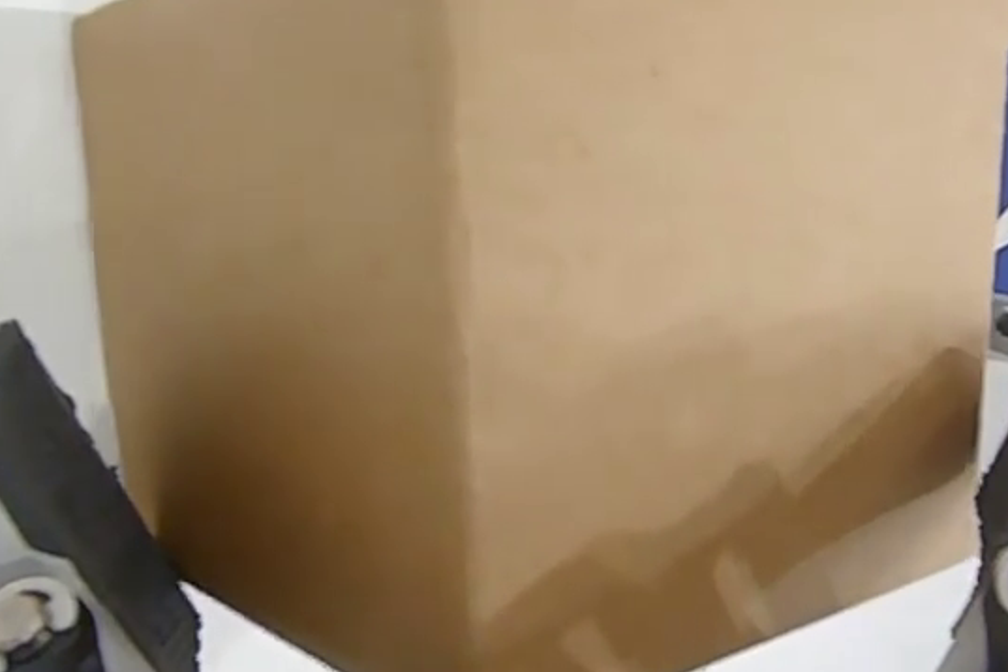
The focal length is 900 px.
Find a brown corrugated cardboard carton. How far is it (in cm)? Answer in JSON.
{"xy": [547, 259], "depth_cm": 8.7}
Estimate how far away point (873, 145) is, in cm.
11.1
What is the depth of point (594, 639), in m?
0.097
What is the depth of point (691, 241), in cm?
9.7
